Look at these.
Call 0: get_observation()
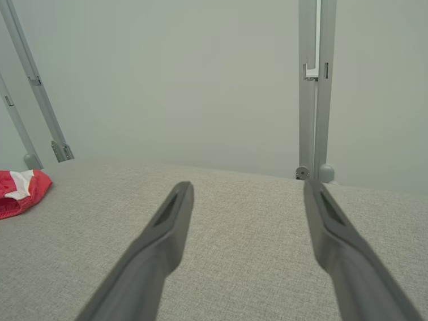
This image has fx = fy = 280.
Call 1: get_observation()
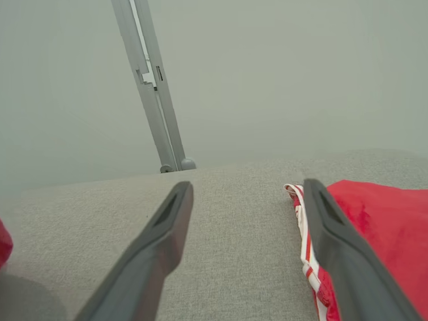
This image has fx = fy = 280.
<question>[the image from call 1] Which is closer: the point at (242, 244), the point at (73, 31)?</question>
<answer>the point at (242, 244)</answer>
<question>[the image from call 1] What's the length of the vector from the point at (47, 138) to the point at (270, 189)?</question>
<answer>about 69.8 centimeters</answer>
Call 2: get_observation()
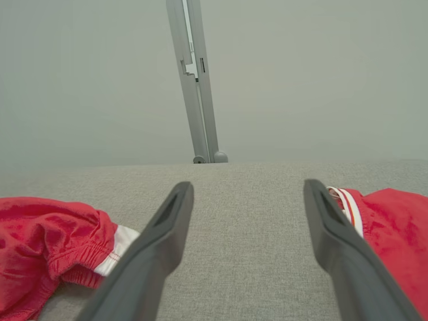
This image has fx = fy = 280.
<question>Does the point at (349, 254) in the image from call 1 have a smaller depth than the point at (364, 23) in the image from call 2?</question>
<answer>yes</answer>
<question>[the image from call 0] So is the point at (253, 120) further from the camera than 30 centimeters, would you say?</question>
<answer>yes</answer>
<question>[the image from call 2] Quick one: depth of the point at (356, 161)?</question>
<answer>about 45.2 centimeters</answer>
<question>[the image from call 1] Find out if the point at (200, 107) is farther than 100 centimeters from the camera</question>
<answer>no</answer>
